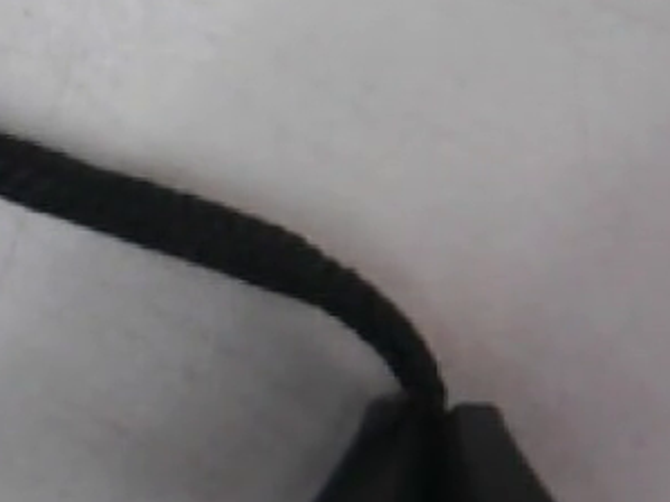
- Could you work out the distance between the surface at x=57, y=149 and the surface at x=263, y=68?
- About 24 mm
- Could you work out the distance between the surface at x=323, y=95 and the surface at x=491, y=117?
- About 19 mm
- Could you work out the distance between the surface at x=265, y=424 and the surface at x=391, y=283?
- About 21 mm
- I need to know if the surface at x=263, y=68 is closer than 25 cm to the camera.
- Yes
